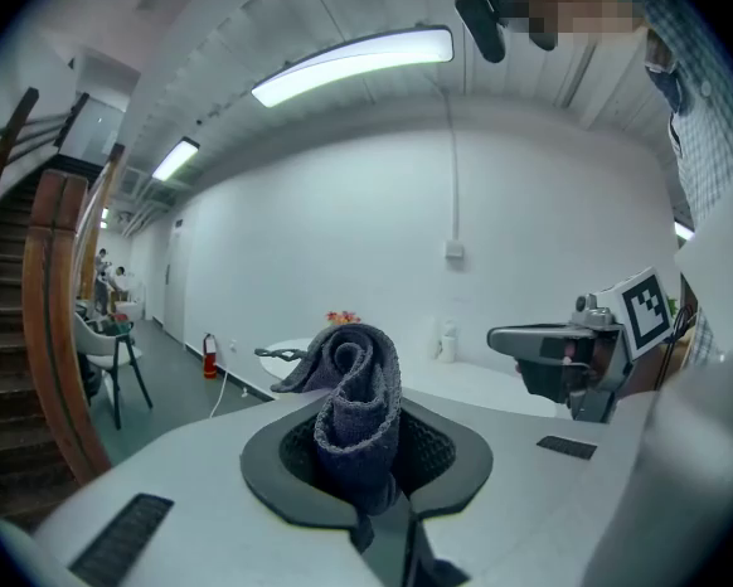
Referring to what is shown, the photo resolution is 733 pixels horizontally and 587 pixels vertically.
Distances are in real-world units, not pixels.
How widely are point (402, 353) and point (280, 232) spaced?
1244 mm

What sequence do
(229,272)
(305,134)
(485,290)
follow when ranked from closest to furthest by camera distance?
(485,290) < (305,134) < (229,272)

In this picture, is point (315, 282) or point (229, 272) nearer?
point (315, 282)

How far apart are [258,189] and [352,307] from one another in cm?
144.1

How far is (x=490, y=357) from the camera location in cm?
89.4

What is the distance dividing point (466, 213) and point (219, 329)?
2.319 meters

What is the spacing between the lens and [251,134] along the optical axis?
146.2 centimetres

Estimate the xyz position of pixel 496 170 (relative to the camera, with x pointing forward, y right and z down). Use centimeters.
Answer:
(89.1, 77.3, -72.0)

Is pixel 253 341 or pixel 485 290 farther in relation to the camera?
pixel 253 341

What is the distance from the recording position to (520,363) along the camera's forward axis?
17.3 centimetres

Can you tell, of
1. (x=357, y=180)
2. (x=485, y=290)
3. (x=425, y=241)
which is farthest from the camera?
(x=357, y=180)

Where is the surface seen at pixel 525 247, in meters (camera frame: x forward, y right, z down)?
(0.847, 0.855, -0.245)

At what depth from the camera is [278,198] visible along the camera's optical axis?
1.402 metres

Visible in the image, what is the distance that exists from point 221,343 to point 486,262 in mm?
2343

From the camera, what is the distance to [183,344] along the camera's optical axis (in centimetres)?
197.5

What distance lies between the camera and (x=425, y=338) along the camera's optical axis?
1015 millimetres

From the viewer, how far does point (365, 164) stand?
1.157 meters

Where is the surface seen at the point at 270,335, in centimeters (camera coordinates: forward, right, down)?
(138.1, -75.7, 33.5)

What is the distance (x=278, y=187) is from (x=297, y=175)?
8.10 inches

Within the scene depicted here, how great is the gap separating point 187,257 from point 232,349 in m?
1.598

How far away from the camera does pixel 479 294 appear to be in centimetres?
93.1

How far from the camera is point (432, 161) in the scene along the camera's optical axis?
1.014 m

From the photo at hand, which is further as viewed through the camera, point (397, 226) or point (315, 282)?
point (315, 282)
